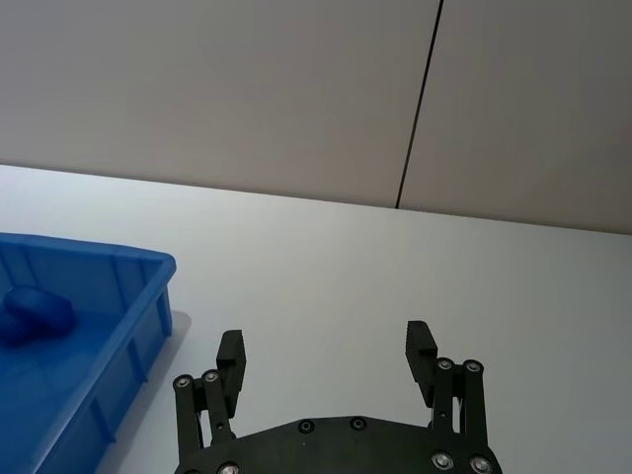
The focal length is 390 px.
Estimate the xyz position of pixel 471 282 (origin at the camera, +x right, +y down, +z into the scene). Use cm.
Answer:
(17.7, 5.1, 43.6)

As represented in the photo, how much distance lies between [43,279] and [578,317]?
513mm

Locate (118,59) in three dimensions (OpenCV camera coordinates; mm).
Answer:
(-243, -222, 480)

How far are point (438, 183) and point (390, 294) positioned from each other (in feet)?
0.705

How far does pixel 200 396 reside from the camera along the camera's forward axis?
5.68 inches

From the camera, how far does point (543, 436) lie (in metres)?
0.288

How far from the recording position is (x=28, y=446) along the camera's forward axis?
249 millimetres

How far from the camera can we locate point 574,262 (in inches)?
19.16

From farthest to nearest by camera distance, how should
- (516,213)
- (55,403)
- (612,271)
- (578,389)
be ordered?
(516,213)
(612,271)
(578,389)
(55,403)

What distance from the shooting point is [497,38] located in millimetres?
438

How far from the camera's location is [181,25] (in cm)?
45.4

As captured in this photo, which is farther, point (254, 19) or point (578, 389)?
point (254, 19)

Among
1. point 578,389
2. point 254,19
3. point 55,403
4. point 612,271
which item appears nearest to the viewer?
point 55,403

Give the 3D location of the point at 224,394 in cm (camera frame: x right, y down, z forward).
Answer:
(-3.3, 5.8, 14.3)

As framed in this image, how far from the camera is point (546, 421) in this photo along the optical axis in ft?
0.981

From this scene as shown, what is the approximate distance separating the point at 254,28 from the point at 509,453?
0.484 m

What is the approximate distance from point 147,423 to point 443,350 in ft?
0.821

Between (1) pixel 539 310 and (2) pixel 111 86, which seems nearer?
(1) pixel 539 310

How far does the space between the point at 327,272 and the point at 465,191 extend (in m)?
0.254

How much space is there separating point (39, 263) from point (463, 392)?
1.089 ft

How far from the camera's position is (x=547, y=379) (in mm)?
333

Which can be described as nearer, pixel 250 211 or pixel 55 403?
pixel 55 403

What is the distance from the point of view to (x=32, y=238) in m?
0.312
